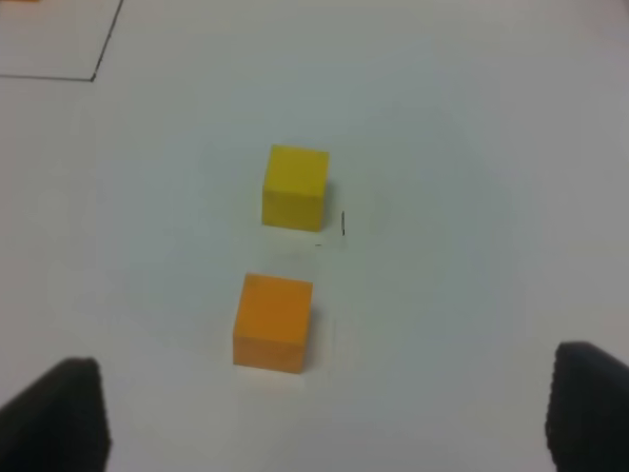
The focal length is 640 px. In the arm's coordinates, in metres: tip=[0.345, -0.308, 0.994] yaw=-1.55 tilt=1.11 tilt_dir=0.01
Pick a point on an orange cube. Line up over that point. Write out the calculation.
Orange cube: at (273, 321)
Where the gripper would land: below the image
Error right in the image ≈ -0.004 m
Error up in the image ≈ 0.139 m
Image right, in the arm's axes = (cos(yaw), sin(yaw)) = (cos(-1.55), sin(-1.55)) = (0.021, -1.000)
Image up, in the arm's axes = (-sin(yaw), cos(yaw)) = (1.000, 0.021)
Move = error right × image right + error up × image up = -0.004 × (0.021, -1.000) + 0.139 × (1.000, 0.021) = (0.139, 0.007) m
Goal = tip + move = (0.345, -0.308) + (0.139, 0.007) = (0.484, -0.301) m
Length of the move = √(0.139² + 0.007²) = 0.139 m
Lined up before moving (within 0.02 m)? 0.139 ≥ 0.02, so no
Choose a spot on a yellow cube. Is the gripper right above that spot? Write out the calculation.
Yellow cube: at (296, 185)
Where the gripper would land: below the image
Error right in the image ≈ 0.010 m
Error up in the image ≈ 0.239 m
Image right, in the arm's axes = (cos(yaw), sin(yaw)) = (cos(-1.55), sin(-1.55)) = (0.021, -1.000)
Image up, in the arm's axes = (-sin(yaw), cos(yaw)) = (1.000, 0.021)
Move = error right × image right + error up × image up = 0.010 × (0.021, -1.000) + 0.239 × (1.000, 0.021) = (0.239, -0.005) m
Goal = tip + move = (0.345, -0.308) + (0.239, -0.005) = (0.584, -0.313) m
Length of the move = √(0.239² + (-0.005)²) = 0.239 m
Lined up (within 0.02 m)? 0.239 ≥ 0.02, so no
